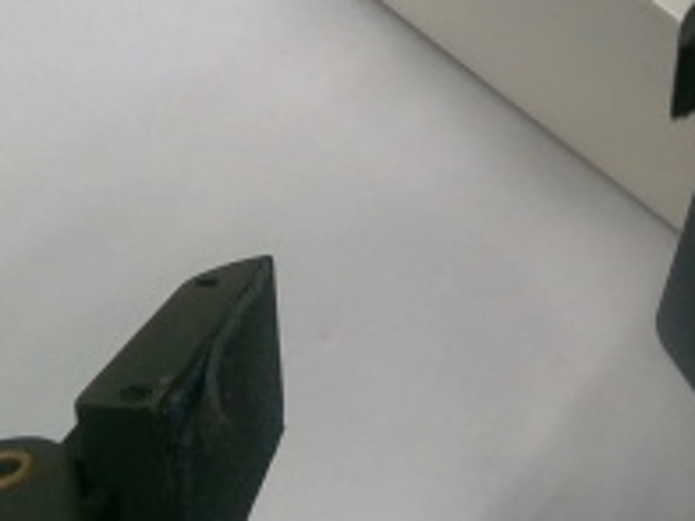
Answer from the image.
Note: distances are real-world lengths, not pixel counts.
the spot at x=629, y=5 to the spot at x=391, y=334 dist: 7 inches.
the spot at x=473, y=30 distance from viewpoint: 15 inches.
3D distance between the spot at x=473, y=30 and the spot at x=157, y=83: 6 inches.
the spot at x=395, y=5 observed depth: 16 inches.
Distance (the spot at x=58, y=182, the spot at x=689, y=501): 11 inches.
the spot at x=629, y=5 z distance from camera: 12 inches.
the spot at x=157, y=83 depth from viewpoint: 14 inches.
